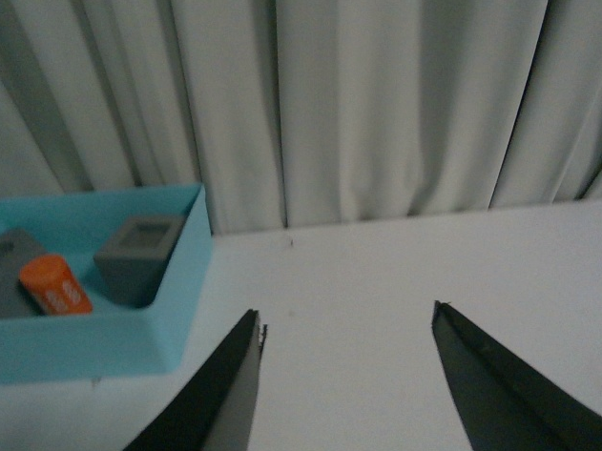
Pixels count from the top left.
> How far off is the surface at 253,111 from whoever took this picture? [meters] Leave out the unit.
0.472
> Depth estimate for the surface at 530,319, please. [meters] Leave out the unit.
0.421
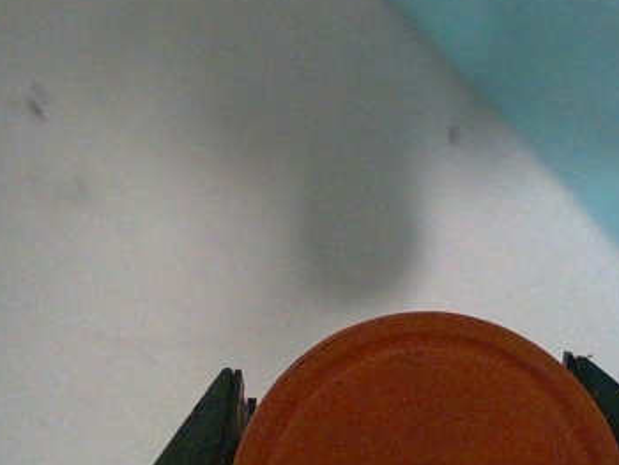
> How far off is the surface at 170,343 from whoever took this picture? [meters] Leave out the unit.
0.213
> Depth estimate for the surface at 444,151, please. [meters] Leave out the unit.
0.223
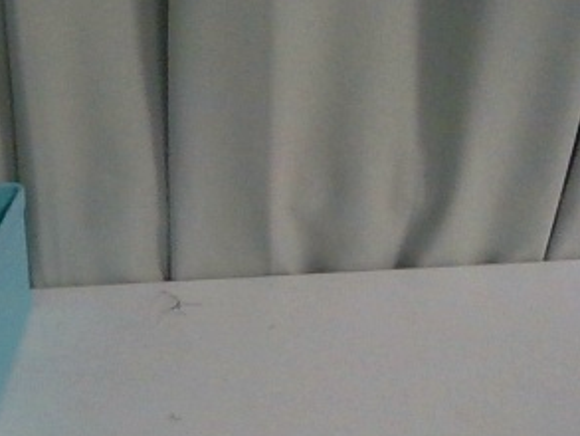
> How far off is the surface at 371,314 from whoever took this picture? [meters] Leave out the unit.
0.618
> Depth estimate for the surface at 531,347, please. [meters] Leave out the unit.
0.586
